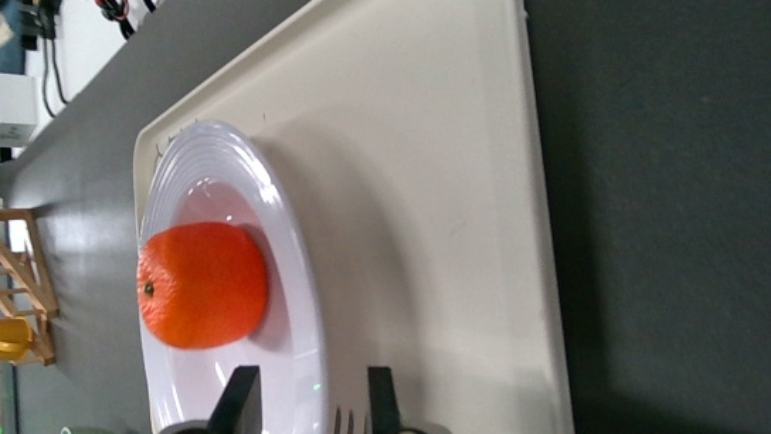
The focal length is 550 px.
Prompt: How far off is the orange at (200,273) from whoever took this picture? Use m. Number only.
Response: 0.27

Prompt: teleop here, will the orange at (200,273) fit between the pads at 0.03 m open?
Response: nope

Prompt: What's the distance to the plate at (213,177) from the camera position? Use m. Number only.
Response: 0.29

